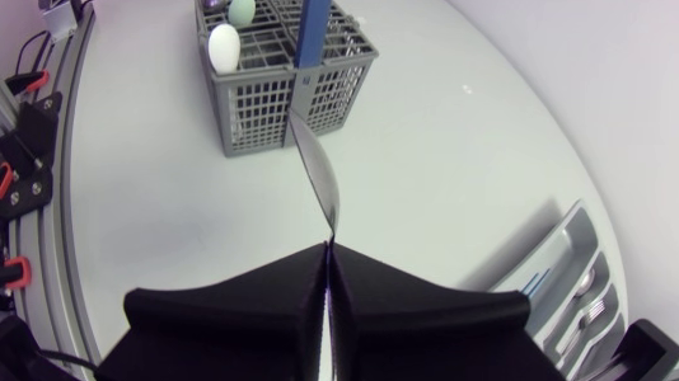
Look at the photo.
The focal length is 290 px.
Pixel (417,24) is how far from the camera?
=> Roughly 532 mm.
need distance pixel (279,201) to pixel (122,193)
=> Somewhere around 173 mm.
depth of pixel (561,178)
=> It's about 441 mm away.
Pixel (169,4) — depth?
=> About 389 mm.
